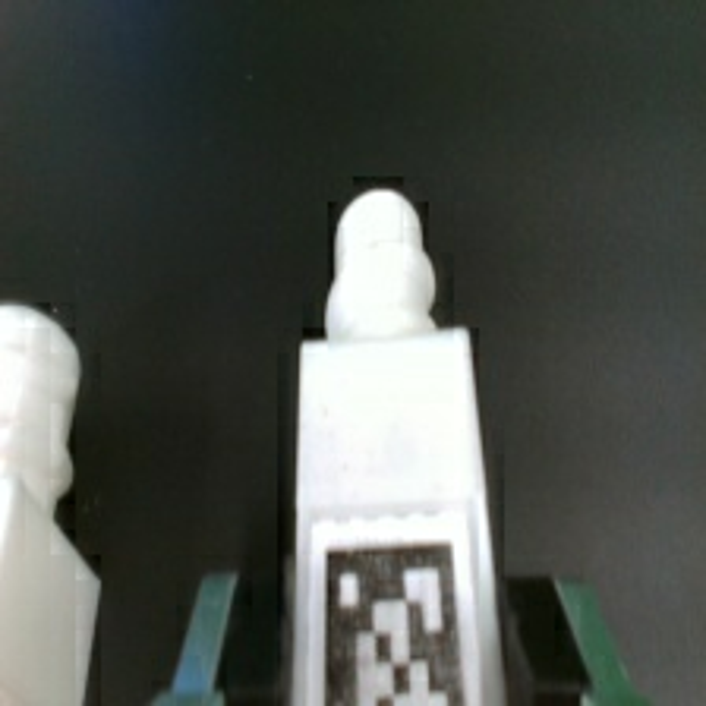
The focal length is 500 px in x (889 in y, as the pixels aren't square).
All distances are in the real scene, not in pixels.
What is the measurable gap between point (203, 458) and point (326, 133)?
0.067 meters

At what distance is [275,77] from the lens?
0.162 meters

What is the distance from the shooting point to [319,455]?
0.078 m

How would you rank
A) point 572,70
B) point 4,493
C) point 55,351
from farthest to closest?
point 572,70
point 55,351
point 4,493

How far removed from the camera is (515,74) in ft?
0.512

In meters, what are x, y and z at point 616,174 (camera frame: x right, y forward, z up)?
(0.072, 0.140, 0.027)

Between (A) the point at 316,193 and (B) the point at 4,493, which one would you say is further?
(A) the point at 316,193

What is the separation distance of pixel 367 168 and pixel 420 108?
2.1 centimetres

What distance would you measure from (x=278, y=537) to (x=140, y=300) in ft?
0.187

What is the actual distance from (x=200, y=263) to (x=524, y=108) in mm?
99

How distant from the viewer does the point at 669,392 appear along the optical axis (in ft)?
0.386

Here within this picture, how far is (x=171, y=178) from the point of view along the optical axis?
0.150m

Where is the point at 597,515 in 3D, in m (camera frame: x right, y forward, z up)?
(0.052, 0.109, -0.021)

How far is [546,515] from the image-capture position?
110mm

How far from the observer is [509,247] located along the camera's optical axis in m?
0.134

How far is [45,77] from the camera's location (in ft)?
0.553

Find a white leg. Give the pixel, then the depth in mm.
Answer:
(386, 427), 79 mm

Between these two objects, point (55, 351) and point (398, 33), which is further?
point (398, 33)
